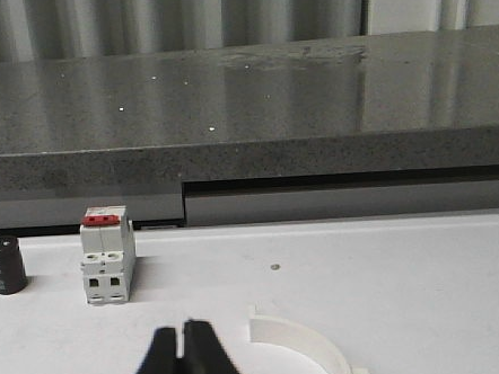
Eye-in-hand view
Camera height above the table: 26.9 centimeters.
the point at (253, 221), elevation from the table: 0.0 centimeters.
